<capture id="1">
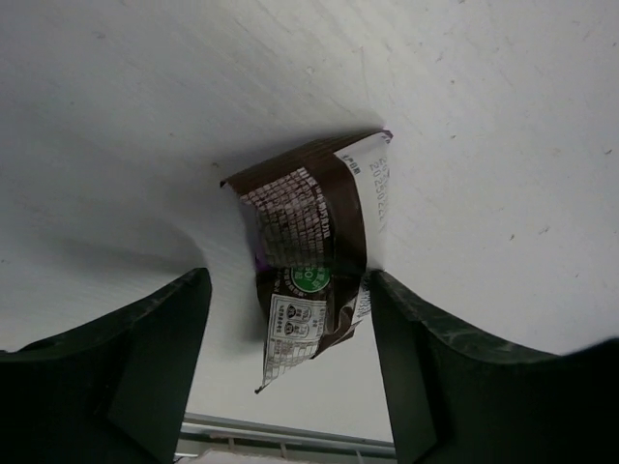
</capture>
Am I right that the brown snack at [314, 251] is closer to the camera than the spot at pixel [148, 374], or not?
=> No.
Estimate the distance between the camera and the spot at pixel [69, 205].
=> 12.1 cm.
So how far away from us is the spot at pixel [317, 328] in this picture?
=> 15.4 cm.
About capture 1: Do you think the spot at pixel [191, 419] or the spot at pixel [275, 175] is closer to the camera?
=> The spot at pixel [275, 175].
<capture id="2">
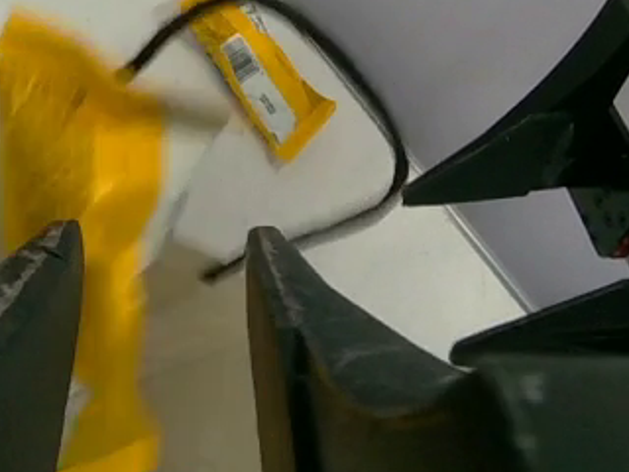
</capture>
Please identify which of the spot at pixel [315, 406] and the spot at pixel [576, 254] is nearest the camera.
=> The spot at pixel [315, 406].
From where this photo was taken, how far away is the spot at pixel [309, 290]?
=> 10.9 cm.
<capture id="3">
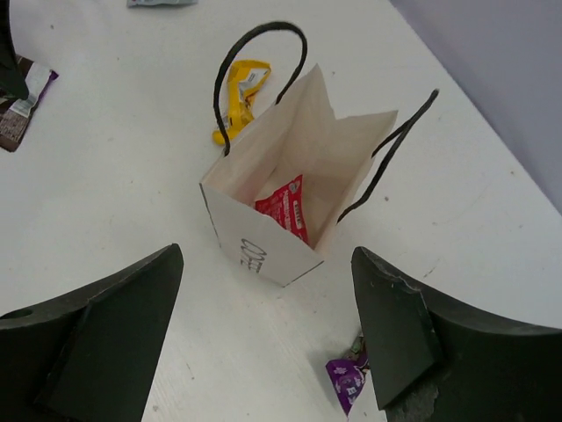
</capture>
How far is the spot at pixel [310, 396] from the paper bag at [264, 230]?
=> 25.0 cm.
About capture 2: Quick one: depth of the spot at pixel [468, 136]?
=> 68.0 cm.
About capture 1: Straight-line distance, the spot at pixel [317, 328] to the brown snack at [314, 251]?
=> 4.2 cm.
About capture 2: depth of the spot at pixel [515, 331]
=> 30.4 cm.
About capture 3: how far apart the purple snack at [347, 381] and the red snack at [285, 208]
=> 19.6 cm.
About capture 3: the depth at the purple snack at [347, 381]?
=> 36.2 cm.
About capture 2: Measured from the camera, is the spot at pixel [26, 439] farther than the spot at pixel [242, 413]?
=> No.
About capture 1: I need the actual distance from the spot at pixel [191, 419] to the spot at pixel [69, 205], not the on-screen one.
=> 15.6 cm.
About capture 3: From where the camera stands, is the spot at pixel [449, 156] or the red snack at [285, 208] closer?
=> The red snack at [285, 208].
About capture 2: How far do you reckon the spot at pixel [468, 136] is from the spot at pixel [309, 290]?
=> 59.3 cm.
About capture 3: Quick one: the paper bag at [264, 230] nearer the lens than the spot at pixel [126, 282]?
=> No.
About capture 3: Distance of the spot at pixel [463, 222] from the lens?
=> 47.6 cm.
